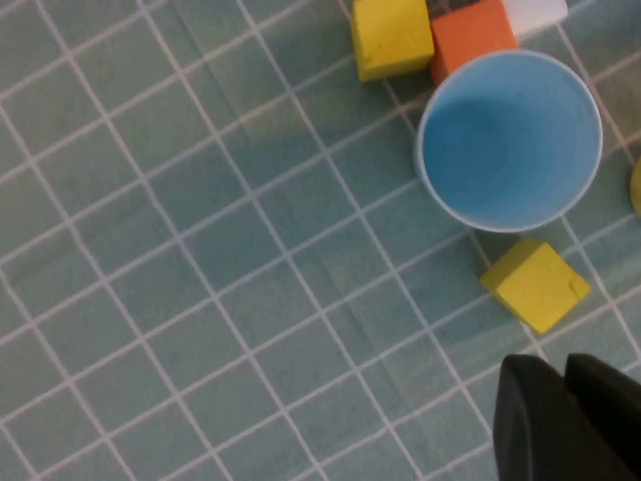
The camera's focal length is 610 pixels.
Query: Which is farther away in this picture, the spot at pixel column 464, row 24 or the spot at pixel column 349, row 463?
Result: the spot at pixel column 349, row 463
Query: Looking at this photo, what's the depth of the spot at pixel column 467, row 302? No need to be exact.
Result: about 342 millimeters
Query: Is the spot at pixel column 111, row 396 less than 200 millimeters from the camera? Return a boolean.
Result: false
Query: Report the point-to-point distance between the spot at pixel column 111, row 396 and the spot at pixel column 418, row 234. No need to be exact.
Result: about 194 millimeters
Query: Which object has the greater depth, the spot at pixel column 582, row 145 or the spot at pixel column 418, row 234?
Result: the spot at pixel column 418, row 234
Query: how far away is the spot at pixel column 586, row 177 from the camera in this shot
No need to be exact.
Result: about 260 millimeters
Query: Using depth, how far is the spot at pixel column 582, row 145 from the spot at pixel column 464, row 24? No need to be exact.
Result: about 83 millimeters
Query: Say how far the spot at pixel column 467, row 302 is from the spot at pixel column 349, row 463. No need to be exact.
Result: about 114 millimeters
